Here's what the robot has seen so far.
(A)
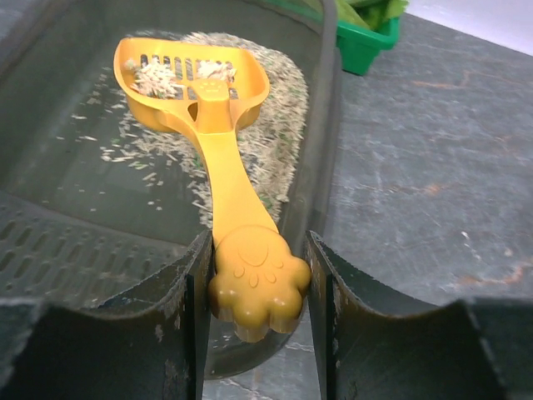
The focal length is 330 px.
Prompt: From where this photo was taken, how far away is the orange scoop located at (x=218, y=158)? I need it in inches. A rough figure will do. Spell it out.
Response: six inches

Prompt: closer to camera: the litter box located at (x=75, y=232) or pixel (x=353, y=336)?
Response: pixel (x=353, y=336)

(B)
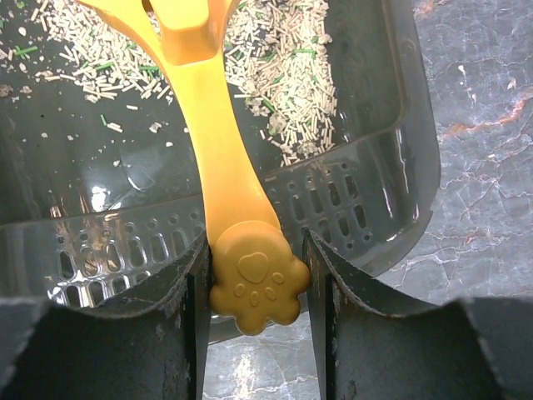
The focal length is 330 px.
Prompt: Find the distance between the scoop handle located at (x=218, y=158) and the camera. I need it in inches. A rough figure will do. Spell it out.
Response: five inches

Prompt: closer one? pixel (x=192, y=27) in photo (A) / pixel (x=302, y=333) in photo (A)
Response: pixel (x=302, y=333) in photo (A)

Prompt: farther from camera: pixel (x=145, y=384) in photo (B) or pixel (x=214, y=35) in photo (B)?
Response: pixel (x=214, y=35) in photo (B)

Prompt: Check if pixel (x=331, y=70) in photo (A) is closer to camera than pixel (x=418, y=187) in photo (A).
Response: yep

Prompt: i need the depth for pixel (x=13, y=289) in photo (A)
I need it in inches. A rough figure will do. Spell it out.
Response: seven inches

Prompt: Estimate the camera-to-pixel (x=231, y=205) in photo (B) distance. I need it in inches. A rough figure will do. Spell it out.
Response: five inches

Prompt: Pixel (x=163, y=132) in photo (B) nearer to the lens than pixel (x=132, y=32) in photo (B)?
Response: nope

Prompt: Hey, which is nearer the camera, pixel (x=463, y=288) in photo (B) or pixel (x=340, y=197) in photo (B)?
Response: pixel (x=340, y=197) in photo (B)

